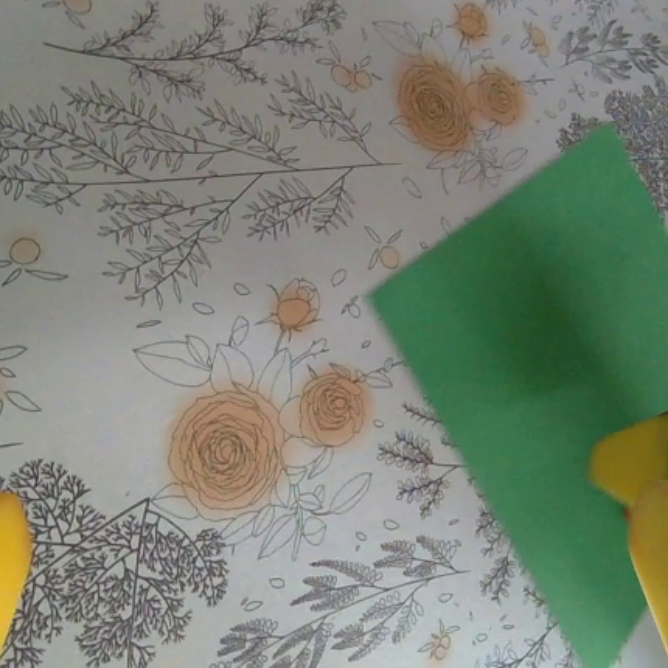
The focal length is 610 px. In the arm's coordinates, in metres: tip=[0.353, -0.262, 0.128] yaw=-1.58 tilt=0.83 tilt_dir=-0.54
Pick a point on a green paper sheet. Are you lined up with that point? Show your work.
Green paper sheet: pixel (550, 327)
Spot straight below the gripper: (157, 484)
Offset right in the picture ~ 0.176 m
Offset up in the picture ~ 0.062 m
Picture right, in the arm's axes = (cos(yaw), sin(yaw)) = (cos(-1.58), sin(-1.58)) = (-0.009, -1.000)
Picture up, in the arm's axes = (-sin(yaw), cos(yaw)) = (1.000, -0.009)
Move = offset right * picture right + offset up * picture up = 0.176 * (-0.009, -1.000) + 0.062 * (1.000, -0.009) = (0.060, -0.177) m
Target = tip + move = (0.353, -0.262) + (0.060, -0.177) = (0.413, -0.439) m
Distance to move = sqrt(0.060**2 + (-0.177)**2) = 0.187 m
Lined up (within 0.02 m)? 0.187 >= 0.02, so no
